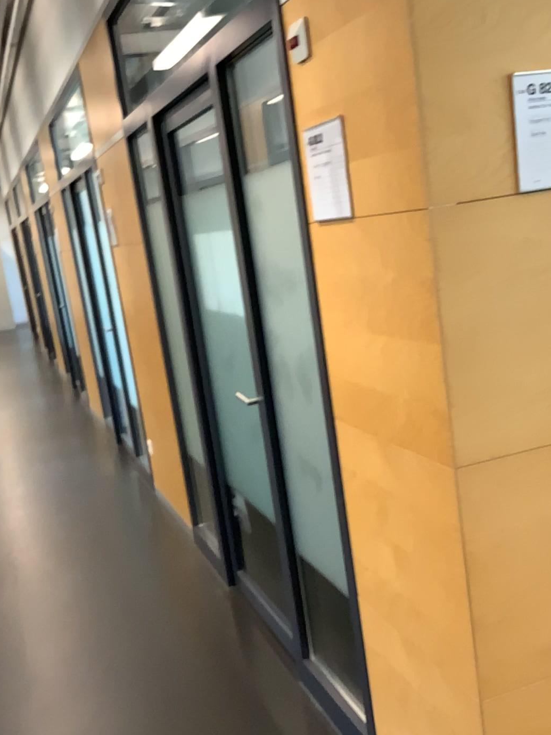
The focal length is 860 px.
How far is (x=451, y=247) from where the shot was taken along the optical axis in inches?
63.1

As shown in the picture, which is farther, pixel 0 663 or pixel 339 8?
pixel 0 663

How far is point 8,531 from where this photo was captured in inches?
195

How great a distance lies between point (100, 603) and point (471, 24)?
306cm

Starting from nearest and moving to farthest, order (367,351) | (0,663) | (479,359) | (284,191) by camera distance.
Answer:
(479,359)
(367,351)
(284,191)
(0,663)

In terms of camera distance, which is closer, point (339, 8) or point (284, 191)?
point (339, 8)

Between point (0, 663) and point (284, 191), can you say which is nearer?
point (284, 191)

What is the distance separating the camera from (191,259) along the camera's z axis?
11.6ft

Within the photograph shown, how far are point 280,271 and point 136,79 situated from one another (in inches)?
107

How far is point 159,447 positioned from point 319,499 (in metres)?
2.25

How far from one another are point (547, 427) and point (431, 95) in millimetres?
687

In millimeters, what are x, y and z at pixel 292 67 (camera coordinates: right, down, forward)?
(39, -706, 2041)

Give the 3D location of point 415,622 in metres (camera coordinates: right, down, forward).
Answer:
(0.32, 0.59, 1.95)

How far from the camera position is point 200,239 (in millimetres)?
3424

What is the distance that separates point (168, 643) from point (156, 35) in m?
3.19

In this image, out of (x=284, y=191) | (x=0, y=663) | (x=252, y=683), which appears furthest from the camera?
(x=0, y=663)

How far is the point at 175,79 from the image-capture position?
9.44 feet

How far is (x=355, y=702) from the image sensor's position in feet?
8.36

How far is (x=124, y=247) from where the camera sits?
4546 millimetres

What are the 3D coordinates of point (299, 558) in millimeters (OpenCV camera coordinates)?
(82, 645, 2864)

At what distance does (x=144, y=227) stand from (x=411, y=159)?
2724 millimetres

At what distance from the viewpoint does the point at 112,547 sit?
4.53m

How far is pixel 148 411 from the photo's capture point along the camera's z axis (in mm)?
4607
